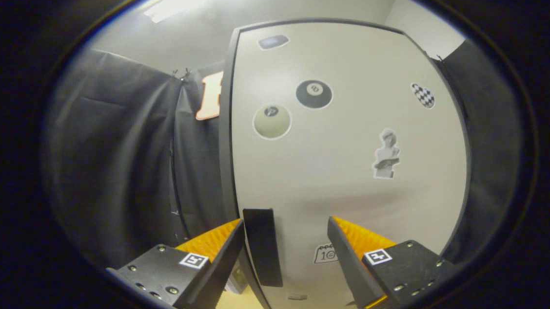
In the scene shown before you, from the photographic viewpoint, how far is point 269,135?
0.505 feet

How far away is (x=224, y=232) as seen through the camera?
0.372 feet

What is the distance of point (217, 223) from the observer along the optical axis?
0.495 metres

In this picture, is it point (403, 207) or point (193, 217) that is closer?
point (403, 207)

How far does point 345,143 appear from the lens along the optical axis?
0.146m

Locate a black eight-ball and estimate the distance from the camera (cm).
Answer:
[314,94], 15.1 cm

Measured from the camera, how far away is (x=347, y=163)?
5.72 inches

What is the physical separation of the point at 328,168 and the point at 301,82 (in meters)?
0.107

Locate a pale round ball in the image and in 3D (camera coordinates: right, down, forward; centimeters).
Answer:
(271, 121), at (-0.3, -3.7, 15.4)

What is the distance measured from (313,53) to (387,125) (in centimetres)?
13.1

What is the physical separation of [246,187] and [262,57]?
0.568ft

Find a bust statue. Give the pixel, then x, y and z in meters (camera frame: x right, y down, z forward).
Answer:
[386,154], at (0.119, 0.000, 0.141)

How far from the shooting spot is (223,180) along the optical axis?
0.508ft

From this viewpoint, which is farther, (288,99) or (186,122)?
(186,122)

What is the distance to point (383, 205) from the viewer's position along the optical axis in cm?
13.8

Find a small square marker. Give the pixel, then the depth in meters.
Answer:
(378, 256), 0.059 meters

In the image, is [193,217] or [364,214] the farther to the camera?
[193,217]

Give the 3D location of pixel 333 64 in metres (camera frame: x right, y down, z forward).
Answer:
(0.065, -0.122, 0.150)

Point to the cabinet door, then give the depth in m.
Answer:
(342, 181), 0.145 m

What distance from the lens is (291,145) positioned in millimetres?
151

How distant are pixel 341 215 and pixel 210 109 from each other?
0.550m

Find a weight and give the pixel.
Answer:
[329, 254]

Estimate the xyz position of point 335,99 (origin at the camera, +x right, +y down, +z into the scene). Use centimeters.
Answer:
(6.2, -6.7, 14.9)
